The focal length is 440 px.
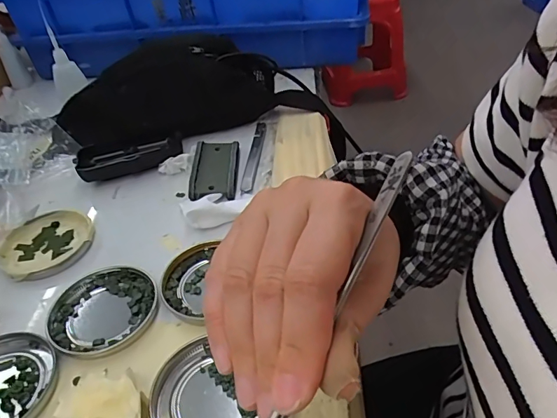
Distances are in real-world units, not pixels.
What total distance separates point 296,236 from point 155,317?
0.191 meters

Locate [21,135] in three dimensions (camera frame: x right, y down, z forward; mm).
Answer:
(-305, -87, 518)

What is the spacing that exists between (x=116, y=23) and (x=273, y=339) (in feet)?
2.041

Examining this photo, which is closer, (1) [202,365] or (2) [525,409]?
(2) [525,409]

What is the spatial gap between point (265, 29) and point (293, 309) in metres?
0.536

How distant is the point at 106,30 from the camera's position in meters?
0.653

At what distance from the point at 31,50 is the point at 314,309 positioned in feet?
2.464

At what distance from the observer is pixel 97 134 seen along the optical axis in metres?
0.509

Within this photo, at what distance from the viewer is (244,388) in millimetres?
166

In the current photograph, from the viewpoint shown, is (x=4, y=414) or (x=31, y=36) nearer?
(x=4, y=414)

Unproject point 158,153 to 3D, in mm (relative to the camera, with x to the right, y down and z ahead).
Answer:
(-133, -61, 483)

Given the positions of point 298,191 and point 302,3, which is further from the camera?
point 302,3

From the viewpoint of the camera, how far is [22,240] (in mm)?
403

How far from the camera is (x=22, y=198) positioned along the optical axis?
1.443 ft

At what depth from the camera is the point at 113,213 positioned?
1.412 feet

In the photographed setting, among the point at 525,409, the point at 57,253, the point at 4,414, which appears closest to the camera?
the point at 525,409

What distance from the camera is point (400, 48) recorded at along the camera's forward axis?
2188 mm

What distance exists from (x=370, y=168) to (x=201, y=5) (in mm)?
449

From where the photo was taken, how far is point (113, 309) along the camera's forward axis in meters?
0.335

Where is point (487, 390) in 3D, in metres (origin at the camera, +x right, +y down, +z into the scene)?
(0.095, 0.082, 0.198)

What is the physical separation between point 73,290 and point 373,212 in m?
0.269

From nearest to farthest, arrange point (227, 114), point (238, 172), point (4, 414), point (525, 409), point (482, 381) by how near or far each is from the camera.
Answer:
1. point (525, 409)
2. point (482, 381)
3. point (4, 414)
4. point (238, 172)
5. point (227, 114)

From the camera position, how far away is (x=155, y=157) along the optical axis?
1.572 feet
